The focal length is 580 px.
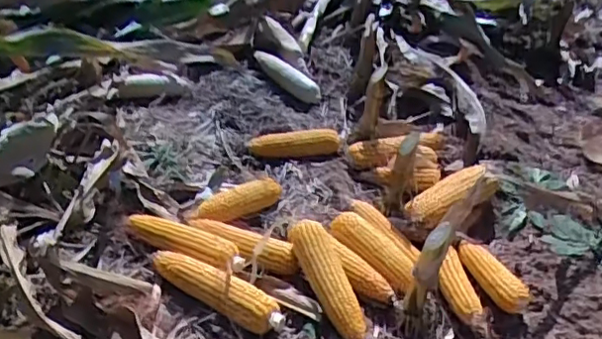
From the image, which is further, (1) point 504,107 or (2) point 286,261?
(1) point 504,107

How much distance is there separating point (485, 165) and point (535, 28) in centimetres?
85.7

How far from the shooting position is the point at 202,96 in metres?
1.49

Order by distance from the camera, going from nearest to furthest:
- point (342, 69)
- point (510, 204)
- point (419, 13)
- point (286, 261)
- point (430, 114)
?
point (286, 261) → point (510, 204) → point (430, 114) → point (342, 69) → point (419, 13)

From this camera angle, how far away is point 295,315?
0.91 meters

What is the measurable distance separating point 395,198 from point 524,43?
3.314 feet

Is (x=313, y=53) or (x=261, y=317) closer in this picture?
(x=261, y=317)

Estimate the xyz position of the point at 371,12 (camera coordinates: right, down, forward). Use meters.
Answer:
(0.238, -0.528, 1.962)

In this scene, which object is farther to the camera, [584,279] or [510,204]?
[510,204]

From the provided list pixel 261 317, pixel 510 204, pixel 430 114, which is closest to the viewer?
pixel 261 317

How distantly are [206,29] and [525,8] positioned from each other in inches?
34.94

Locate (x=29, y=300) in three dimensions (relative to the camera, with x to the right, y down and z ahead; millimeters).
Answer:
(-362, 175, 776)

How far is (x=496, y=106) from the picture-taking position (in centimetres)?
149.3

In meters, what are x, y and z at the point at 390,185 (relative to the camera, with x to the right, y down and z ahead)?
(0.176, 0.032, 1.149)

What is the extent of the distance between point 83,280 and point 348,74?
3.173 feet

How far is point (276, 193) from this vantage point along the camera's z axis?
1134 mm

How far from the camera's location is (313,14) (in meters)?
1.89

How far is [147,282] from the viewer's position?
958 millimetres

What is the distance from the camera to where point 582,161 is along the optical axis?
141.6 centimetres

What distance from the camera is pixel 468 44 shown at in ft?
5.42

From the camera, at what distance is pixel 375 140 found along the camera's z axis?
1.31 metres

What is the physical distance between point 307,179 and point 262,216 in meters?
0.17

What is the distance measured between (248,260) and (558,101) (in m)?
1.22
